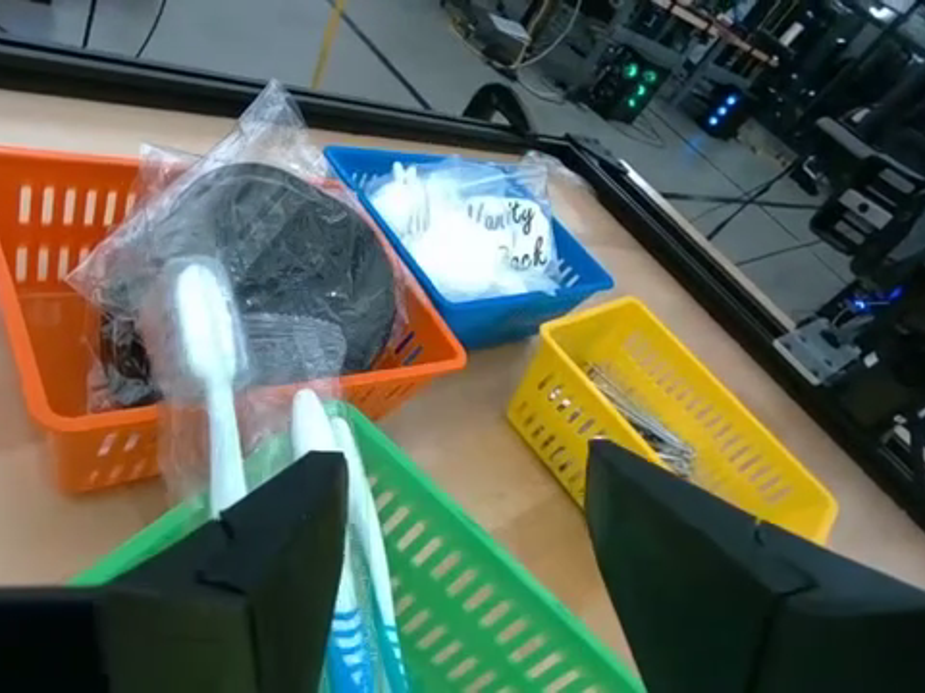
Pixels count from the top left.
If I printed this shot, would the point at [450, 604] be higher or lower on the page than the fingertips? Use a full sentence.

The point at [450, 604] is lower in the shot.

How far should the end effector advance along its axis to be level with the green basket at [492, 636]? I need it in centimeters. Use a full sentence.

For the fingertips to be even with the green basket at [492, 636], the arm must advance 4.6 centimeters.

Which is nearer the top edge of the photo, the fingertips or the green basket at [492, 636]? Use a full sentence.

The fingertips are nearer the top of the photo than the green basket at [492, 636].

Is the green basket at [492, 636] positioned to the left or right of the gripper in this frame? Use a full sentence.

The green basket at [492, 636] is positioned to the gripper's right.

